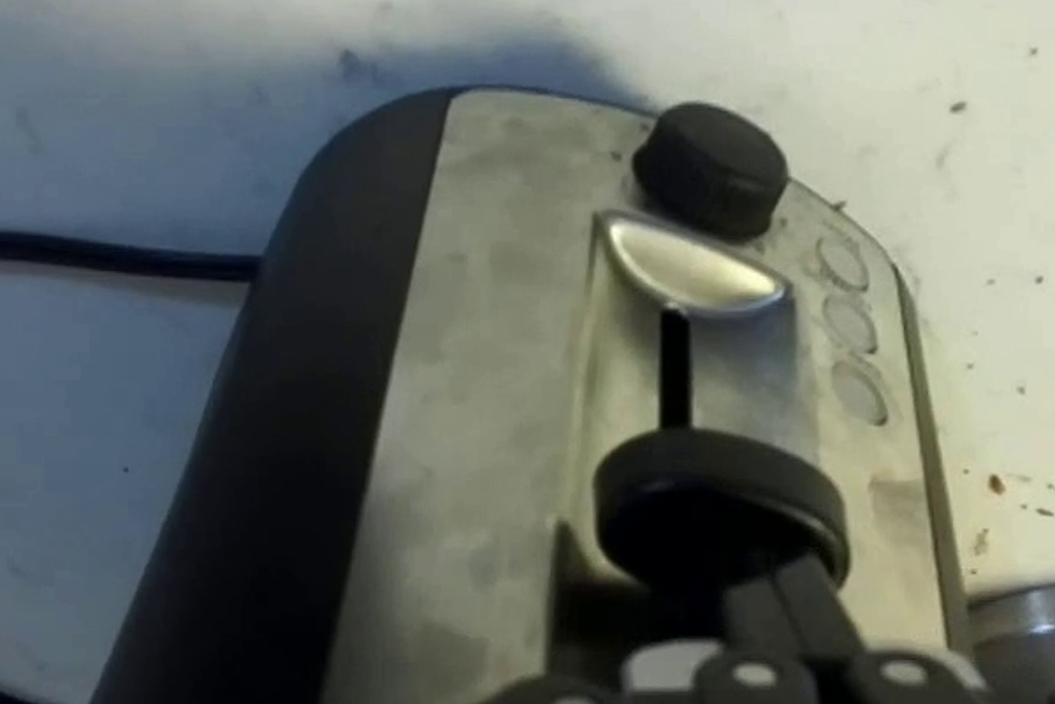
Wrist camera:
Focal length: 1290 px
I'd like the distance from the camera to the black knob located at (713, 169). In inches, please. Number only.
9.2
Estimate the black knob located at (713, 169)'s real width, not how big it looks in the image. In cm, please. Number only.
2.7
